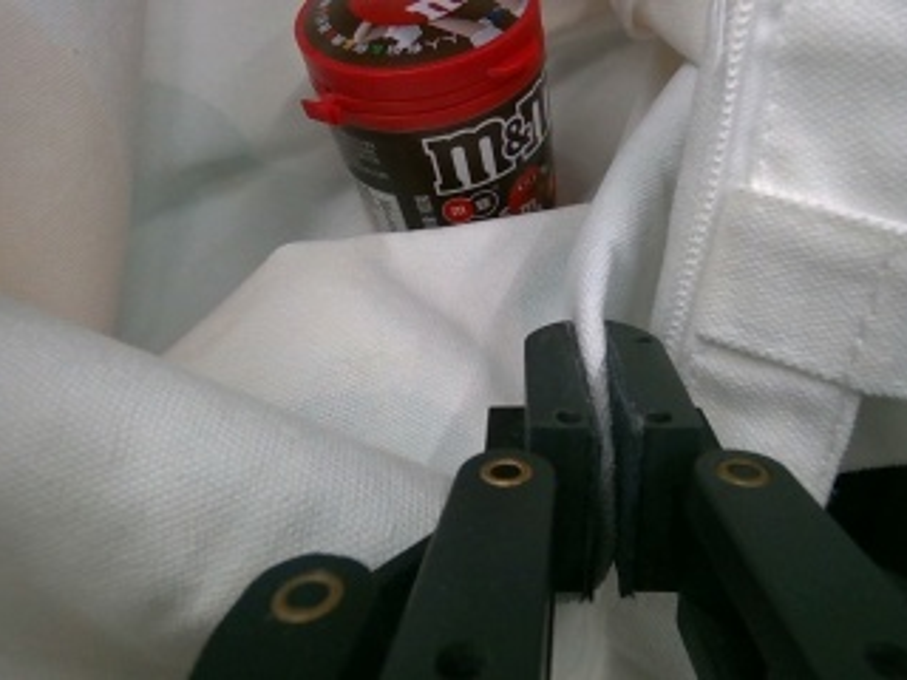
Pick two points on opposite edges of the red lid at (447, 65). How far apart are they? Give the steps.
True span ≈ 5.8 cm
Edge pixels: (307, 65), (542, 65)
Span in the image = 542 - 307 = 235 px
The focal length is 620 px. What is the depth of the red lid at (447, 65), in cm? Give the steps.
Distance from the camera = focal length * true span / span in the image = 620 * 5.8 / 235 = 15.3 cm
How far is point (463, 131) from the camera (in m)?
0.15
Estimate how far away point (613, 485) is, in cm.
8.7
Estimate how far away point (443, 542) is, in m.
0.06
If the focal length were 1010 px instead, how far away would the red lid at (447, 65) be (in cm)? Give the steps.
Distance from the camera = focal length * true span / span in the image = 1010 * 5.8 / 235 = 24.9 cm
